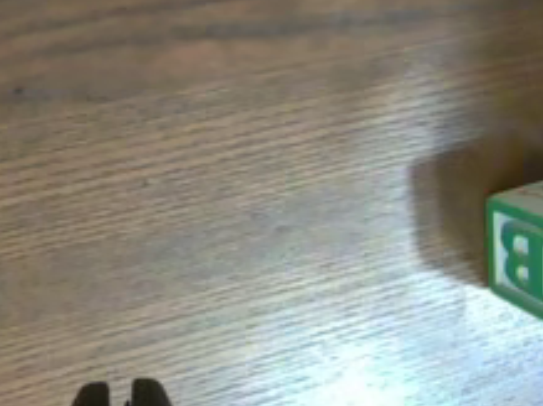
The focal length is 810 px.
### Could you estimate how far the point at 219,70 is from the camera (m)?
0.197 m

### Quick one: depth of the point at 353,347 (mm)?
233 mm

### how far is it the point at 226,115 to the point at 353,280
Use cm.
6.0 cm

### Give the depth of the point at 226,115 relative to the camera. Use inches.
7.9 in

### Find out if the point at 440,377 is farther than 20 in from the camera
no

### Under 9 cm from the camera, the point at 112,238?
no

